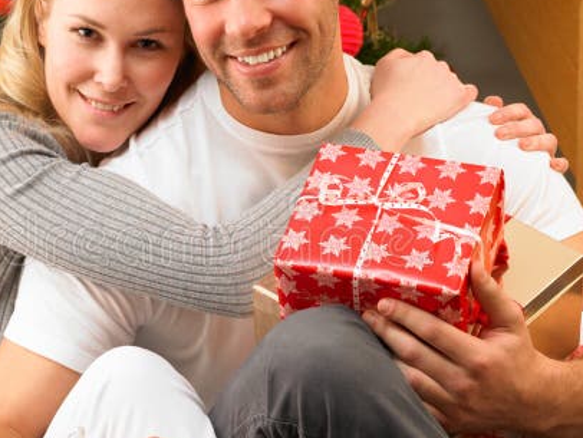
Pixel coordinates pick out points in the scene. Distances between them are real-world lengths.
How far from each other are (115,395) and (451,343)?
0.30 meters

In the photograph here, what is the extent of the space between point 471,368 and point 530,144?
0.41 meters

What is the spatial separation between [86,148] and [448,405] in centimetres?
58

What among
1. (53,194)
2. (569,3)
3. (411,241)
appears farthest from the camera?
(569,3)

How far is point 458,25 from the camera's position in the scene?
3.31 m

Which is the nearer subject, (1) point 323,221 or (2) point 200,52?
(1) point 323,221

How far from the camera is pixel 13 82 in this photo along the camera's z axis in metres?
1.64

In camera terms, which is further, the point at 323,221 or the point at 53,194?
the point at 53,194

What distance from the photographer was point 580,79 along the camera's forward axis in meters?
2.26

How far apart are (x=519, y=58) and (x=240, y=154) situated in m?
1.23

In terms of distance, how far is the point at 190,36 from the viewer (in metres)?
1.61

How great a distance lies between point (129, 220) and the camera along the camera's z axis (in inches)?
55.0

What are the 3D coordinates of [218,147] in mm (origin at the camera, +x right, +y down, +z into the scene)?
(-79, -79, 1547)

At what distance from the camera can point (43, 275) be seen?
145cm

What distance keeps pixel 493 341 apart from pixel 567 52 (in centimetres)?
130

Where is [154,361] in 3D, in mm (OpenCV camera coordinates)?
(-124, 129, 1279)

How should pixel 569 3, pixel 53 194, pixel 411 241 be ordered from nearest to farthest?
pixel 411 241
pixel 53 194
pixel 569 3

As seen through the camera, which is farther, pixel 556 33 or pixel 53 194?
pixel 556 33

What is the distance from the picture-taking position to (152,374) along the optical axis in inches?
49.8

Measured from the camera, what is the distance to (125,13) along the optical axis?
1.53 metres

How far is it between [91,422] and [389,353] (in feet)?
0.91

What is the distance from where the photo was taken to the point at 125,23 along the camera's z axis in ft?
5.04

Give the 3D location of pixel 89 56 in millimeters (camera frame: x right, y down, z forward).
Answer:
(-220, -177, 1535)
